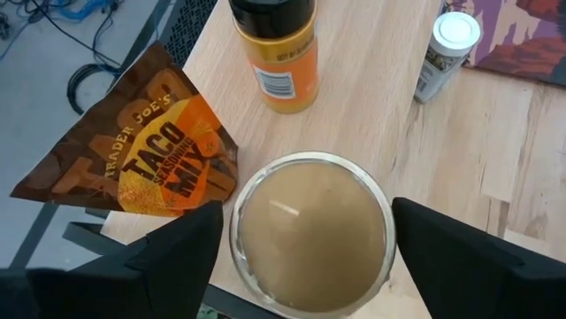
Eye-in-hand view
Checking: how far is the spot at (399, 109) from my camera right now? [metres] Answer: About 0.223 m.
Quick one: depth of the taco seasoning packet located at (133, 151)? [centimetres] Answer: About 14.1 cm.
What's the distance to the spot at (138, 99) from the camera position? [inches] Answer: Somewhere near 5.0 in.
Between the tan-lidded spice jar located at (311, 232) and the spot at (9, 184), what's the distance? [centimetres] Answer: Best guess: 174.6 cm.
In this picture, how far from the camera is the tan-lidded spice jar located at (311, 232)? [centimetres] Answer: About 9.5 cm from the camera.
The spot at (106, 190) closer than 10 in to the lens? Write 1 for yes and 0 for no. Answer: 1
